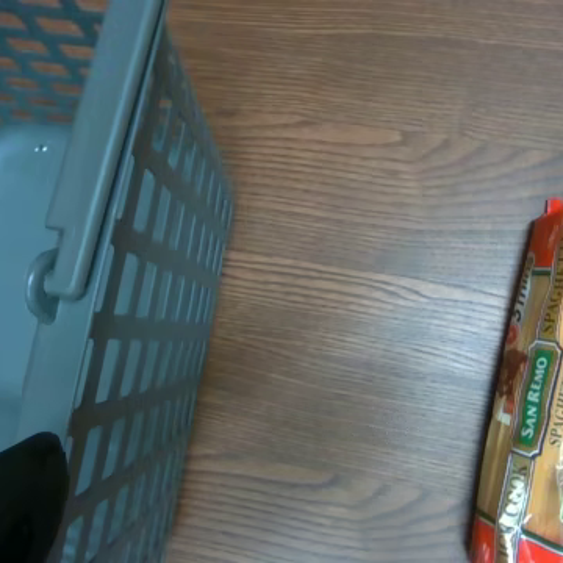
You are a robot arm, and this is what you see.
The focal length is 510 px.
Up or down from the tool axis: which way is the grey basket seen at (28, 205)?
Move the gripper down.

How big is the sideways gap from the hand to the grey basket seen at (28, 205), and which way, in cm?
It's 26.1 centimeters to the left.

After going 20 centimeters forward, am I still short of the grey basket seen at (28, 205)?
yes

